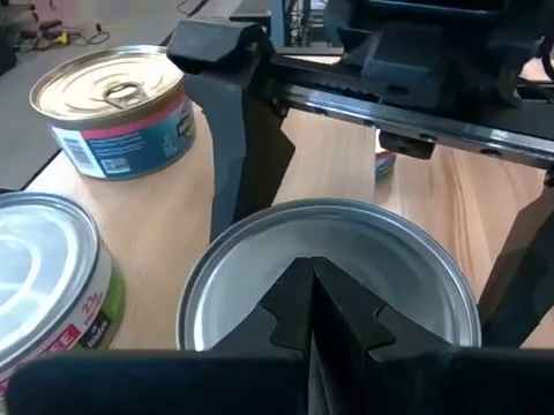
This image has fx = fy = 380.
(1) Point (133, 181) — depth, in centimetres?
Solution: The depth is 21.1 centimetres.
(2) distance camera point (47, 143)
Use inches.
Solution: The camera is 84.9 inches from point (47, 143).
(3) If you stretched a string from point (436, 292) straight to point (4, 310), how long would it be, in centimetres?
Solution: ~13.8 centimetres
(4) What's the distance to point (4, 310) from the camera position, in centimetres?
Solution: That's 12.0 centimetres.
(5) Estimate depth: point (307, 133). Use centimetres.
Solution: Looks like 23.4 centimetres.
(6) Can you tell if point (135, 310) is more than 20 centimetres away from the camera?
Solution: no
